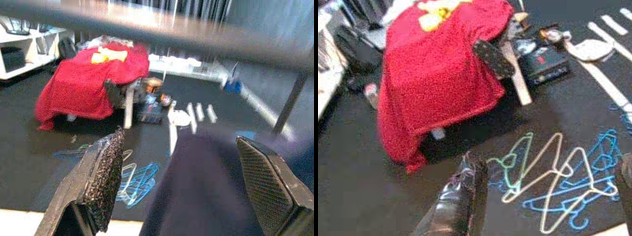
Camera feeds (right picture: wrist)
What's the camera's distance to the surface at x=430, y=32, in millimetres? 1320mm.
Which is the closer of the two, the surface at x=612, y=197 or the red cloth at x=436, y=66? The surface at x=612, y=197.
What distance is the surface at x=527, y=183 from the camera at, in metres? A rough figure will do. 1.14m.
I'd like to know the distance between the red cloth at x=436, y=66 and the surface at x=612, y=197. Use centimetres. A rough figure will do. 74cm.
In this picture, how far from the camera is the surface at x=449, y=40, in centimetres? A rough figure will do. 126cm.
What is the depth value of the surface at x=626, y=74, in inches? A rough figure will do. 56in.
